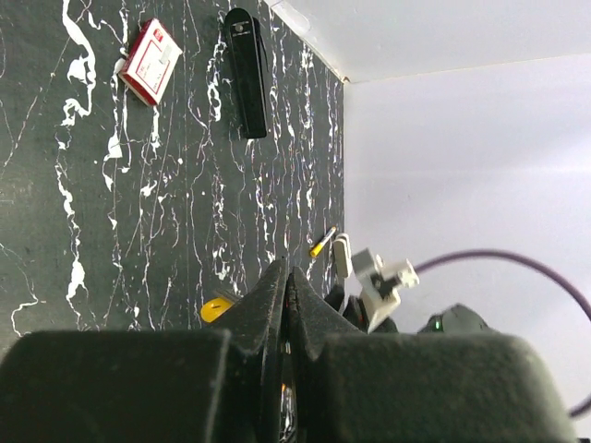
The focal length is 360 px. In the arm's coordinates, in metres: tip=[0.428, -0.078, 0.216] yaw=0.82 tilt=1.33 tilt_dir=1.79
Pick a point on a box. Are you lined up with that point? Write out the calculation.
Box: pixel (152, 60)
Going straight down, the gripper lands at: (4, 259)
Offset right in the picture: about 0.102 m
Offset up in the picture: about 0.174 m
Picture right, in the arm's axes = (cos(yaw), sin(yaw)) = (cos(0.82), sin(0.82)) = (0.682, 0.731)
Picture up, in the arm's axes = (-sin(yaw), cos(yaw)) = (-0.731, 0.682)
Move = offset right * picture right + offset up * picture up = 0.102 * (0.682, 0.731) + 0.174 * (-0.731, 0.682) = (-0.058, 0.193) m
New position = tip + move = (0.428, -0.078) + (-0.058, 0.193) = (0.370, 0.115) m
Distance to move = sqrt((-0.058)^2 + 0.193^2) = 0.202 m
Lined up (within 0.02 m)? 0.202 >= 0.02, so no
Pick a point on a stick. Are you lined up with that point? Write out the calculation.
Stick: pixel (247, 75)
Going straight down, the gripper lands at: (4, 259)
Offset right in the picture: about 0.250 m
Offset up in the picture: about 0.223 m
Picture right, in the arm's axes = (cos(yaw), sin(yaw)) = (cos(0.82), sin(0.82)) = (0.682, 0.731)
Picture up, in the arm's axes = (-sin(yaw), cos(yaw)) = (-0.731, 0.682)
Move = offset right * picture right + offset up * picture up = 0.250 * (0.682, 0.731) + 0.223 * (-0.731, 0.682) = (0.007, 0.335) m
New position = tip + move = (0.428, -0.078) + (0.007, 0.335) = (0.435, 0.257) m
Distance to move = sqrt(0.007^2 + 0.335^2) = 0.335 m
Lined up (within 0.02 m)? 0.335 >= 0.02, so no
